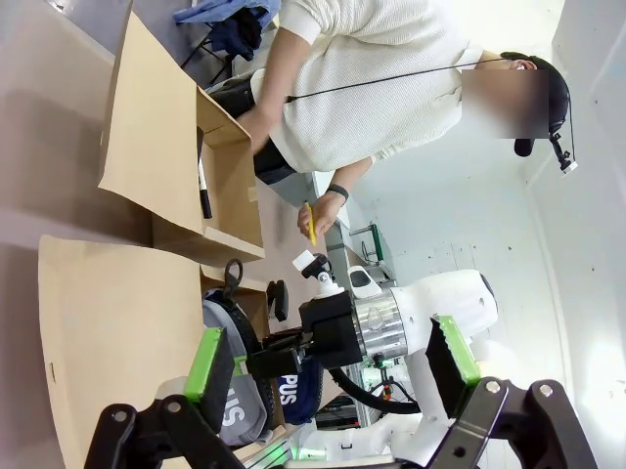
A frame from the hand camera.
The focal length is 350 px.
point (x=578, y=257) / the yellow-black utility knife @ (x=310, y=225) distance: 2.73 meters
camera proximity the yellow-black utility knife @ (x=310, y=225) vs point (x=526, y=20): the yellow-black utility knife @ (x=310, y=225)
distance between point (x=87, y=355) and point (x=569, y=357): 3.76 meters
lens-to-point (x=28, y=273) distance: 0.26 meters
point (x=245, y=160) depth (from camera): 0.64 meters
distance between point (x=498, y=164) and point (x=28, y=273): 4.04 meters
